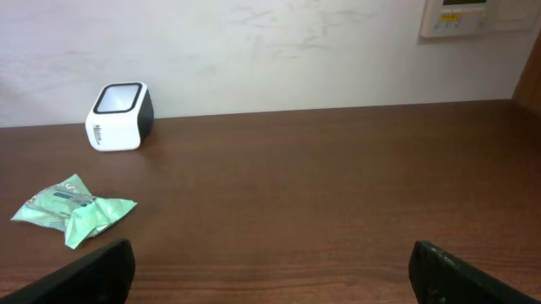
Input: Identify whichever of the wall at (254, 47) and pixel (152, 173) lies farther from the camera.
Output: wall at (254, 47)
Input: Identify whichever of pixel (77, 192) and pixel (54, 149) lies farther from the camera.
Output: pixel (54, 149)
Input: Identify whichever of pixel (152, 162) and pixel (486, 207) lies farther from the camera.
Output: pixel (152, 162)
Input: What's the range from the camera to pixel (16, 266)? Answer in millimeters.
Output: 298
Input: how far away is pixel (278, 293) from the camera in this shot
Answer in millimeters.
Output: 261
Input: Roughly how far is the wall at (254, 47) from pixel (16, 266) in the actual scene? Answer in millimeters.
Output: 487
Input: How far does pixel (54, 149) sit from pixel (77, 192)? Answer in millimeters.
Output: 250
